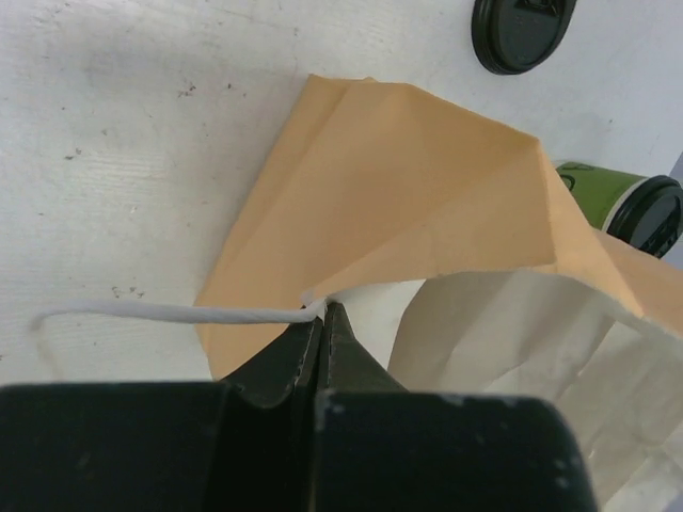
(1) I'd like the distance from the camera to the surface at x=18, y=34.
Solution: 21.6 centimetres
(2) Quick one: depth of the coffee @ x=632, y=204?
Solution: 35.7 centimetres
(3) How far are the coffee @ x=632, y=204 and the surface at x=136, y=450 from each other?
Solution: 42.6 centimetres
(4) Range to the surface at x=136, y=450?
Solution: 3.0 centimetres
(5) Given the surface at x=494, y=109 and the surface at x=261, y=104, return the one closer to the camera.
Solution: the surface at x=261, y=104
